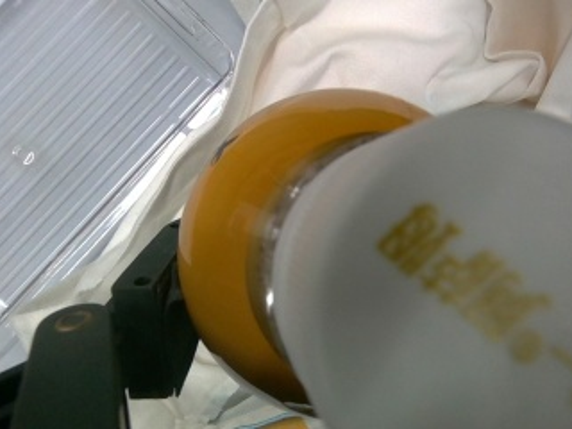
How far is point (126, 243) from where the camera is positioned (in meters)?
0.182

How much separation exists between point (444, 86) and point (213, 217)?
17.3 centimetres

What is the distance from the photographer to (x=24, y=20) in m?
0.250

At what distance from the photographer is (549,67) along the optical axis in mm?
226

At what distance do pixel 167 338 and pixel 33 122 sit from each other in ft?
0.783

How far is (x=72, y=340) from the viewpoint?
0.072 m

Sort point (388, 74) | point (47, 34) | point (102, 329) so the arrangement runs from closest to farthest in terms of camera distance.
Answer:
1. point (102, 329)
2. point (388, 74)
3. point (47, 34)

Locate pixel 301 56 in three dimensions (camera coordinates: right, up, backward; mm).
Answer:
(8, 78, -190)

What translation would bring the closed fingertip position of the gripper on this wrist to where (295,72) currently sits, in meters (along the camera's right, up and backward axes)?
(-0.006, 0.076, -0.072)

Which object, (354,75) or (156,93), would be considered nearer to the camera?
(354,75)

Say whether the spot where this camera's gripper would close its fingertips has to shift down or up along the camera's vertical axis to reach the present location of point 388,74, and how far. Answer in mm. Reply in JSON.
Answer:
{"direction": "up", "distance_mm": 78}

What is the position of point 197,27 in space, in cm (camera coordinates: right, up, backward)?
(-5.9, 12.5, -26.0)

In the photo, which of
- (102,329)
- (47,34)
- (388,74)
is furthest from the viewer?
(47,34)

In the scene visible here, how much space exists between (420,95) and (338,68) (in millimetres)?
47

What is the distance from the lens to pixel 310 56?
0.620 feet

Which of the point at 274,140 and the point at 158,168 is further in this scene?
the point at 158,168

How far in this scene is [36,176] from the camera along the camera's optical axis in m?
0.257

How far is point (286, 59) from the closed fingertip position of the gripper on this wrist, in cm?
11.4

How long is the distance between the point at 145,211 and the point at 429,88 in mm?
156

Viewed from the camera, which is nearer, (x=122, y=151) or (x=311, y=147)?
(x=311, y=147)

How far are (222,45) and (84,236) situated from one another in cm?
15.9

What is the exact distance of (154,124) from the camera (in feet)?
0.860

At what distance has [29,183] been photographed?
0.257 metres

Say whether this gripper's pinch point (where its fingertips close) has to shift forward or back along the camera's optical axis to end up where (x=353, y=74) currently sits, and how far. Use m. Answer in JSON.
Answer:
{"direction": "forward", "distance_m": 0.080}

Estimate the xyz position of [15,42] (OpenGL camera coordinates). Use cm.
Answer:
(-17.4, 11.1, -25.0)

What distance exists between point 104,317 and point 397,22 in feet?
0.674

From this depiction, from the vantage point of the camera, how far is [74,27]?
0.831 feet
